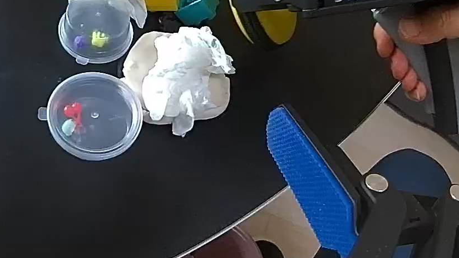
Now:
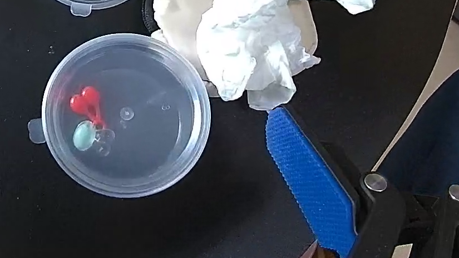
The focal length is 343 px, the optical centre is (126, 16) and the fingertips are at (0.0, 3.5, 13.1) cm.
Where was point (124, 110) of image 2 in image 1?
[94, 119]
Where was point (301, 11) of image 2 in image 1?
[219, 82]
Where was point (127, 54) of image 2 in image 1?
[102, 87]
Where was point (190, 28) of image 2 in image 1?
[141, 79]
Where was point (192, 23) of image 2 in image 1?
[143, 76]
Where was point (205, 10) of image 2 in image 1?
[150, 69]
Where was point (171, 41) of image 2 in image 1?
[129, 84]
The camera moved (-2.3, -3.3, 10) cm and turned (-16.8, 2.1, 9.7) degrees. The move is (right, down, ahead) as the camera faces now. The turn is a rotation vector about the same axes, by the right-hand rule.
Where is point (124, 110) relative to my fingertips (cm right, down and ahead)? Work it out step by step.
Match in image 1: (94, 119)
Lens distortion: small
Without the rotation = (94, 119) rotated by (16.8, -2.1, -9.7) degrees = (92, 21)
Shift in y = 21 - 110 = -89 px
Pixels from centre = 21 - 16 = 5 px
Depth = (focal length * move down - pixels from centre * move ahead) / shift = (343 * (-3.3) - 5 * 10) / (-89) = (-1131.9 - 50) / (-89) = -1181.9 / (-89) = 13.3 cm
Right of the camera = (x - centre x) * depth / focal length = (124 - 126) * 13.3 / 343 = -0.1 cm
Down from the camera = (y - centre y) * depth / focal length = (110 - 16) * 13.3 / 343 = 3.6 cm
From the fingertips = (right, down, depth) - fingertips = (-0.1, 3.6, 13.3) - (0.0, 3.5, 13.1) = (-0.1, 0.1, 0.2) cm
If I closed now, would that point be between the fingertips? yes
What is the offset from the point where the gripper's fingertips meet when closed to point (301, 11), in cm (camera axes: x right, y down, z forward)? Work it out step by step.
Match in image 1: (219, 82)
Lens distortion: too large to triangulate
Estimated depth: about 14.9 cm
Right of the camera: about 8.4 cm
Down from the camera: about -0.2 cm
From the fingertips = (right, down, depth) - fingertips = (8.4, -0.2, 14.9) - (0.0, 3.5, 13.1) = (8.4, -3.7, 1.8) cm
If I closed now, would that point be between the fingertips? no
